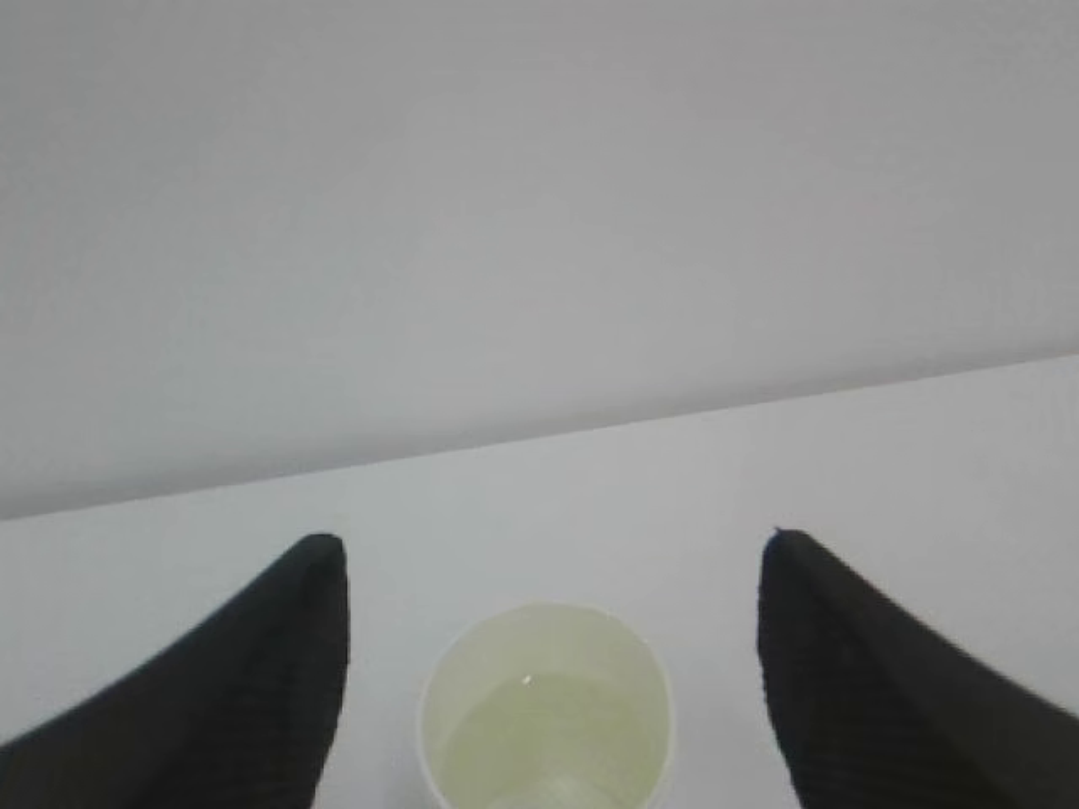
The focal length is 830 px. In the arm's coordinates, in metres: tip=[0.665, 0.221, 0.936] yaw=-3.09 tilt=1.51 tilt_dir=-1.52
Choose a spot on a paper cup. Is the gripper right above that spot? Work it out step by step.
Paper cup: pixel (543, 710)
Where the gripper would land: below the image
Error right in the image ≈ -0.002 m
Error up in the image ≈ 0.137 m
Image right, in the arm's axes = (cos(yaw), sin(yaw)) = (cos(-3.09), sin(-3.09)) = (-0.999, -0.052)
Image up, in the arm's axes = (-sin(yaw), cos(yaw)) = (0.052, -0.999)
Move = error right * image right + error up * image up = -0.002 * (-0.999, -0.052) + 0.137 * (0.052, -0.999) = (0.009, -0.137) m
Target = tip + move = (0.665, 0.221) + (0.009, -0.137) = (0.674, 0.084) m
Length of the move = sqrt(0.009^2 + (-0.137)^2) = 0.137 m
Lined up (within 0.02 m)? 0.137 >= 0.02, so no
